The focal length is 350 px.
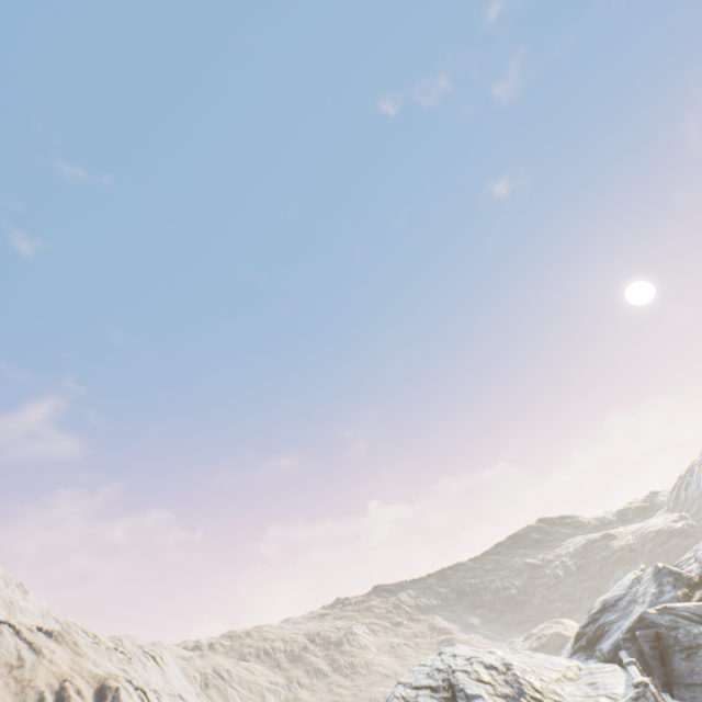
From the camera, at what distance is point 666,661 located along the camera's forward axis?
75.1ft

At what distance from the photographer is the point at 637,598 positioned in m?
29.4

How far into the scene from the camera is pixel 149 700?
3428cm

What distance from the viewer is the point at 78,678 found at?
113 ft

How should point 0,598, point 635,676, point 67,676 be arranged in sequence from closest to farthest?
point 635,676 → point 67,676 → point 0,598

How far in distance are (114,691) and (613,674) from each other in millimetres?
41909

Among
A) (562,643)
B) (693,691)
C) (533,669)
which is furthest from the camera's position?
(562,643)

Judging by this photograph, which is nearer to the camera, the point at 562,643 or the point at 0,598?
the point at 0,598

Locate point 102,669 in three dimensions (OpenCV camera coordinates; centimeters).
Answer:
(-2643, 3390, 3734)

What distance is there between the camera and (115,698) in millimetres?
32125

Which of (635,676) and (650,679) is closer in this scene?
(635,676)

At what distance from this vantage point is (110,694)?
1277 inches

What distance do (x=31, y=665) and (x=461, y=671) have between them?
41.7m

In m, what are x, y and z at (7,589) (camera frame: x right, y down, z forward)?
(-51.04, 35.41, 52.09)

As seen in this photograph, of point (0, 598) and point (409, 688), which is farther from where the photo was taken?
point (0, 598)

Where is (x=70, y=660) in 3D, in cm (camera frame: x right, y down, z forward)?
(-2964, 3277, 3712)

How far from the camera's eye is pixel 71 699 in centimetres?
3106

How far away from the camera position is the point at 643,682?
16.6m

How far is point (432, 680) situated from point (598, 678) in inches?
421

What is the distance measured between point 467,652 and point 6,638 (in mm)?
46767

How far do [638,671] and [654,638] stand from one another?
459 cm

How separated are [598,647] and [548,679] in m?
7.82

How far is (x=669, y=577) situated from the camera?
29578 mm
